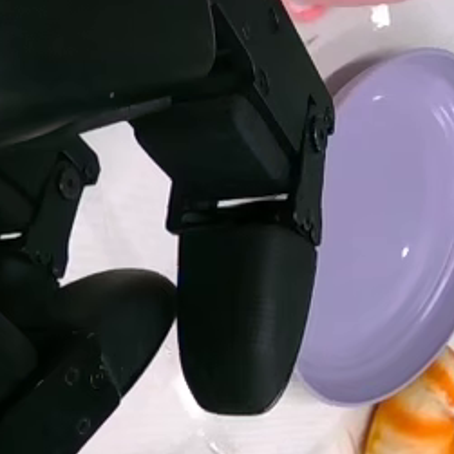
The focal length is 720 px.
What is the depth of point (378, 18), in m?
0.372
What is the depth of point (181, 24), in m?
0.085
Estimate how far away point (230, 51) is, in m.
0.118
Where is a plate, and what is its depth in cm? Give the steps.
Position in the image: (407, 221)
Edges: (383, 398), (432, 49)
Apparent size = sqrt((432 - 383)^2 + (398 - 49)^2) = 352 px
True size: about 20.7 cm
Depth = focal length * true size / apparent size = 720 * 20.7 / 352 = 42.3 cm
